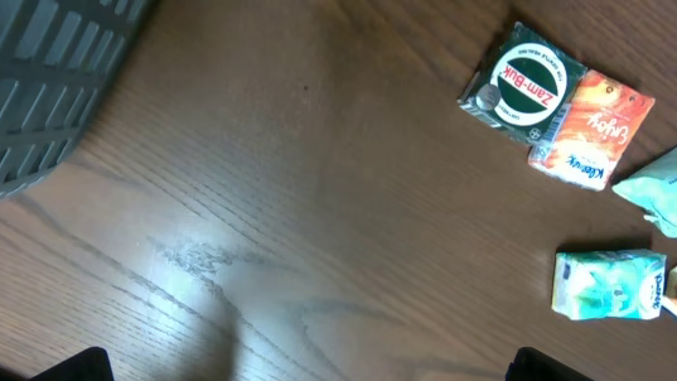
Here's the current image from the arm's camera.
**Question:** Say someone nudges the orange packet located at 601,117 straight away from the middle of the picture. Would it slide left or right?
**Answer:** Right.

**Question:** If you had to point to where the orange packet located at 601,117 isn't, would you point right or left of centre?
**Answer:** Left.

